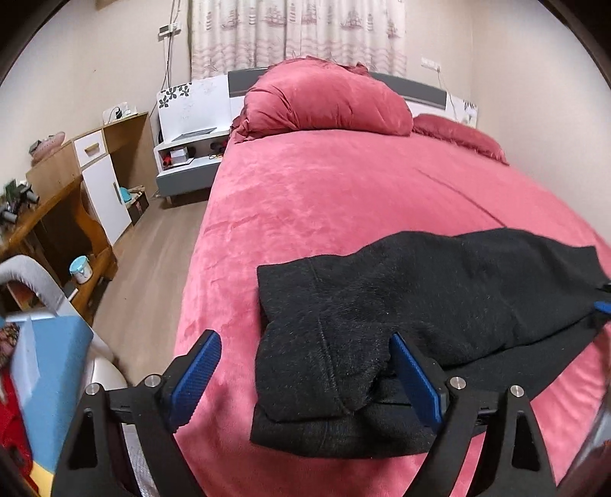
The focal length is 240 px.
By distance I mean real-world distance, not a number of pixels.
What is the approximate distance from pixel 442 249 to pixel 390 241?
0.193 ft

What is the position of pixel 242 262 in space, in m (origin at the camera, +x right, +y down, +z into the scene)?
(-0.079, -0.005, 0.299)

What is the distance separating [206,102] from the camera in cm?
126.8

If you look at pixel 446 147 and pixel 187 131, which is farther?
pixel 187 131

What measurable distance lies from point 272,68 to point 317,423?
1.728m

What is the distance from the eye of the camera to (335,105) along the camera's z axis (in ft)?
2.754

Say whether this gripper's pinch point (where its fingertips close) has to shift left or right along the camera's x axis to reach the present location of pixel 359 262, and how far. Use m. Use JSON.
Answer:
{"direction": "right", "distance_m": 0.050}

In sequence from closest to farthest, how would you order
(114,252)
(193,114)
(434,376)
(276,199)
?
(434,376) → (276,199) → (114,252) → (193,114)

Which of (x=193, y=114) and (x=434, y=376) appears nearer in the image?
(x=434, y=376)

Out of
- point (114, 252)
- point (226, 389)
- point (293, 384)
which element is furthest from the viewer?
point (114, 252)

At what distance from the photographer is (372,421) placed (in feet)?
0.397

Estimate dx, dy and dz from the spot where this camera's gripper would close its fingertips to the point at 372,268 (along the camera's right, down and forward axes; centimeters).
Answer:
(5.9, -3.3, 6.1)

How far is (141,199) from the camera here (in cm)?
141.4

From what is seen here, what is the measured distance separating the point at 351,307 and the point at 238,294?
0.485ft

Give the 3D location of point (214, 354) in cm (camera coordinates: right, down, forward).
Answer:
(-4.3, 4.3, 10.2)

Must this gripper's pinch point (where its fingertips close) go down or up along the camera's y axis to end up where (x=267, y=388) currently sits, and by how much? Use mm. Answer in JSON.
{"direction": "down", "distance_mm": 40}

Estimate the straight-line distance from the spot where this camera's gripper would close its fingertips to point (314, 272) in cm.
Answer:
7.9

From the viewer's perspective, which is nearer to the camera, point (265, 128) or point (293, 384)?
point (293, 384)

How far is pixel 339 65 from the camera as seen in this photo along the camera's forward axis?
1.149 meters

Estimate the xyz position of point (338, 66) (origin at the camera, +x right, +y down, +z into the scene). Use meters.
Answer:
(0.221, -1.259, 1.070)

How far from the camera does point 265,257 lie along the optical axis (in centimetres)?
30.0

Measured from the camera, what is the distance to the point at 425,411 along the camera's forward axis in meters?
0.062

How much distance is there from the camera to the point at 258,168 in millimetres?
551

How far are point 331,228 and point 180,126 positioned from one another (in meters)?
1.693

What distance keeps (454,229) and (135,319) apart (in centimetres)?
108.5

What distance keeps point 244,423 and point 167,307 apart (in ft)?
2.800

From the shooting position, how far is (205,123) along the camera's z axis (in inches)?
54.50
